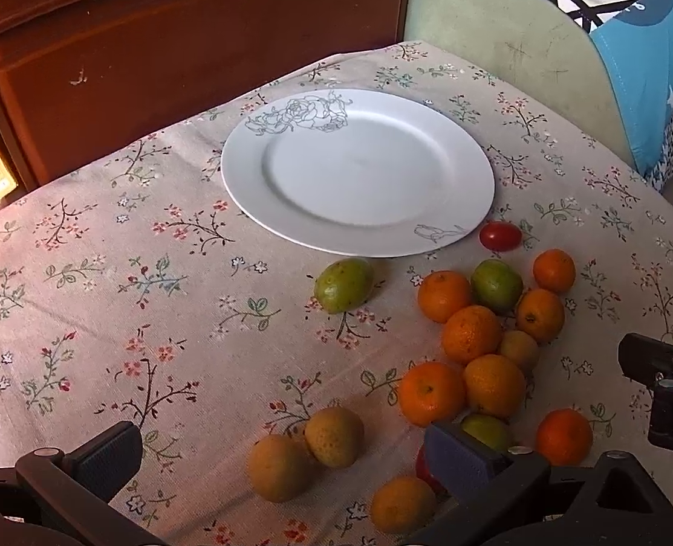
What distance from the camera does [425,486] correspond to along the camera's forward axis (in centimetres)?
18.0

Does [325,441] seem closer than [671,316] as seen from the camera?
Yes

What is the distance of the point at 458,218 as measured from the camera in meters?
0.298

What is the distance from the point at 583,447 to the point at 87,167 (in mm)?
406

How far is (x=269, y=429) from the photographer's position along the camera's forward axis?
21.0cm

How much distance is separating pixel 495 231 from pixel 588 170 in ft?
0.540

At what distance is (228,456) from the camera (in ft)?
0.651

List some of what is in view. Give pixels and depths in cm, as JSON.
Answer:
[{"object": "empty white plate", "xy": [357, 171], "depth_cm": 33.6}, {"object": "red tomato", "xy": [500, 236], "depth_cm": 29.1}, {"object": "wooden cabinet", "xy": [187, 38], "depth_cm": 33.6}]

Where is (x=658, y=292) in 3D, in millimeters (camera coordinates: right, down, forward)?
(253, 7, 286)

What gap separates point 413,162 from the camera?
0.348 m

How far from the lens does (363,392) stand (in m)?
0.228

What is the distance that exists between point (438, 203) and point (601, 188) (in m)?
0.177

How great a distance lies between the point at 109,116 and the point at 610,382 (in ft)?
1.397

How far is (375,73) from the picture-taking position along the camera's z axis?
0.438 m

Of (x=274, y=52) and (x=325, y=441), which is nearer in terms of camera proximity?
(x=325, y=441)

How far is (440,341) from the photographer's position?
252 mm

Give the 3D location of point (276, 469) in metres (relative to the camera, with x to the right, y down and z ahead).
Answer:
(-0.024, 0.083, 0.177)
